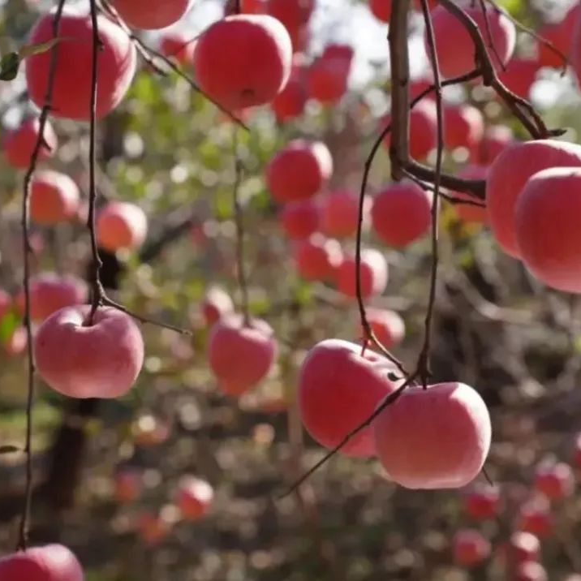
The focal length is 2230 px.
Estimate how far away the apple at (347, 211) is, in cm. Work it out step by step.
Edge pixels: (321, 214), (370, 214)
True size ≈ 6.1 cm
Size in pixels = 370 − 321 = 49 px
Distance = focal length × true size / size in pixels = 2230 × 6.1 / 49 = 277.6 cm
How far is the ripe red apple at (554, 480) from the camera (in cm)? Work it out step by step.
Edge pixels: (534, 480), (574, 480)
True size ≈ 6.6 cm
Size in pixels = 574 − 534 = 40 px
Distance = focal length × true size / size in pixels = 2230 × 6.6 / 40 = 367.9 cm
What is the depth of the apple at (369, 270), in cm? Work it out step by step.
Edge pixels: (335, 274), (388, 274)
True size ≈ 6.2 cm
Size in pixels = 388 − 335 = 53 px
Distance = focal length × true size / size in pixels = 2230 × 6.2 / 53 = 260.9 cm
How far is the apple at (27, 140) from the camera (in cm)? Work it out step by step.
Edge pixels: (4, 152), (54, 131)
True size ≈ 6.0 cm
Size in pixels = √((54 − 4)² + (152 − 131)²) = 54 px
Distance = focal length × true size / size in pixels = 2230 × 6.0 / 54 = 247.8 cm
